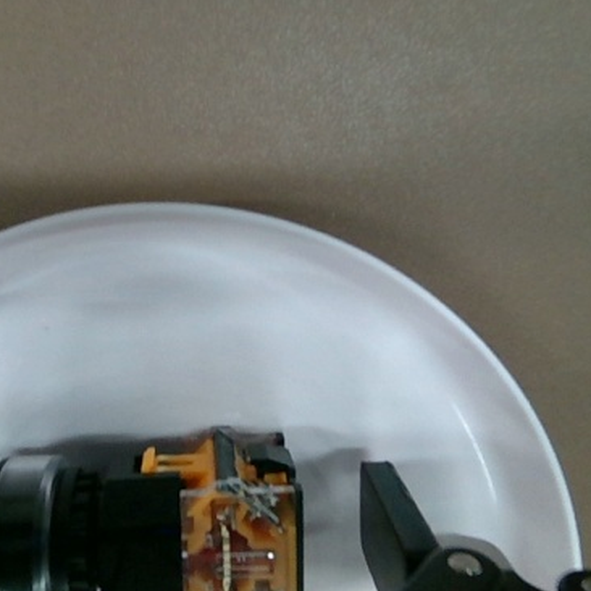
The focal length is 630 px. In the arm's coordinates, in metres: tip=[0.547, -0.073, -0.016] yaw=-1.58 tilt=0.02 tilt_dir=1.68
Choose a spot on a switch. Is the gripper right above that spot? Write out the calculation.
Switch: pixel (231, 544)
Where the gripper would land: (175, 475)
Gap right in the image ≈ 0.014 m
Gap up in the image ≈ 0.004 m
Image right, in the arm's axes = (cos(yaw), sin(yaw)) = (cos(-1.58), sin(-1.58)) = (-0.009, -1.000)
Image up, in the arm's axes = (-sin(yaw), cos(yaw)) = (1.000, -0.009)
Move = gap right · image right + gap up · image up = 0.014 · (-0.009, -1.000) + 0.004 · (1.000, -0.009) = (0.004, -0.014) m
New position = tip + move = (0.547, -0.073) + (0.004, -0.014) = (0.551, -0.087) m
Length of the move = √(0.004² + (-0.014)²) = 0.015 m
Lined up (within 0.02 m)? 0.015 < 0.02, so yes
